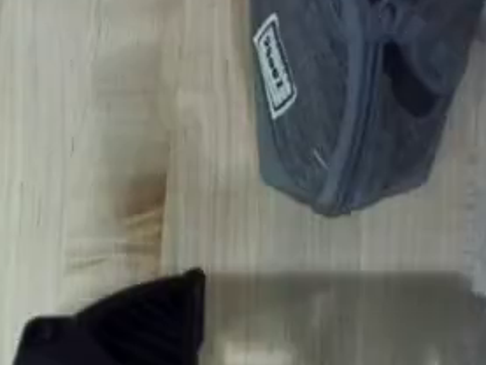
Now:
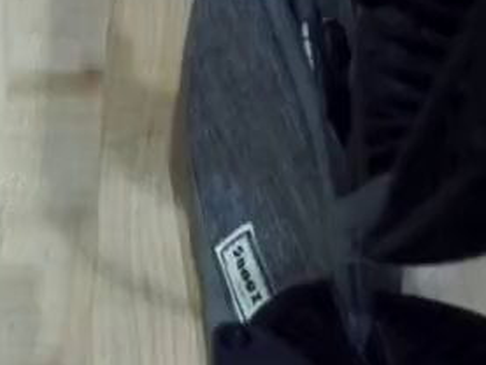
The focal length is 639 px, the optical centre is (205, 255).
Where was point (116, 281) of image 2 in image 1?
[199, 67]
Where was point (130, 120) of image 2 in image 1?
out of view
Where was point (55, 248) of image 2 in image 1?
[145, 36]
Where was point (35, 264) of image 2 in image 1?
[129, 51]
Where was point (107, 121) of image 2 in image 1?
out of view
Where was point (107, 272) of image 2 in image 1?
[191, 59]
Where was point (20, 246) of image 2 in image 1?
[115, 35]
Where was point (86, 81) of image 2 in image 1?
out of view
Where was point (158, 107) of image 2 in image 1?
out of view
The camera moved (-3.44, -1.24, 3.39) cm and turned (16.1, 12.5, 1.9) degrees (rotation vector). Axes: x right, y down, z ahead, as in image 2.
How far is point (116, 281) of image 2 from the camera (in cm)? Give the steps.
In image 1: (199, 67)
Lens distortion: small
Without the rotation = (199, 67) rotated by (-16.1, -12.5, -1.9) degrees = (56, 253)
Shift in x = 56 - 116 = -60 px
Pixels from centre = 56 - 205 = -149 px
Depth = (focal length * move right - pixels from centre * move ahead) / shift = (639 * (-3.44) - (-149) * 3.39) / (-60) = (-2198.16 - (-505.11)) / (-60) = -1693.05 / (-60) = 28.2 cm
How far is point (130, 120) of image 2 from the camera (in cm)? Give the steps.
In image 1: out of view, so can't triangulate
Depth by eye: about 30.9 cm
